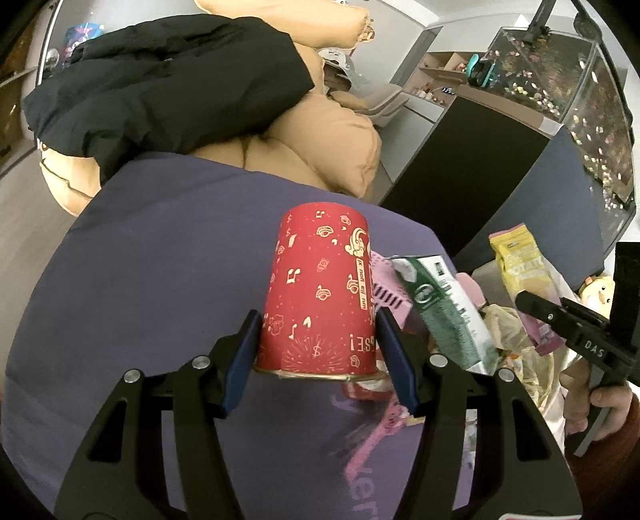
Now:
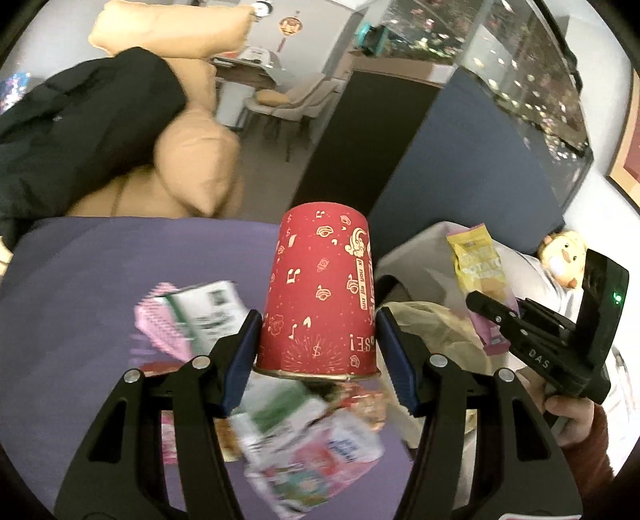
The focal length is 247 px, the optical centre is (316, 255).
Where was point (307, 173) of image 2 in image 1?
[401, 180]
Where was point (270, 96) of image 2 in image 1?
[347, 98]
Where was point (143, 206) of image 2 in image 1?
[282, 171]
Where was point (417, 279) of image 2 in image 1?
[499, 291]
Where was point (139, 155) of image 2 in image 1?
[268, 121]
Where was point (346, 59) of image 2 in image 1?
[417, 75]
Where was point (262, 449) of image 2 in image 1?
hidden
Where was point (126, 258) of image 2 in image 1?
hidden
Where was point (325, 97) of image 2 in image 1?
[396, 109]
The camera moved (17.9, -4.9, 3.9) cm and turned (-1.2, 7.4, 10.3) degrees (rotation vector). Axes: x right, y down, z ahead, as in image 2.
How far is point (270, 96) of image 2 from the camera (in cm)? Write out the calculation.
In image 1: (347, 98)
Lens distortion: too large to triangulate
Depth ≈ 176.3 cm
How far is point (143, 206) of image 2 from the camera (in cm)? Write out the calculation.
In image 1: (282, 171)
Lens distortion: too large to triangulate
Depth ≈ 36.5 cm
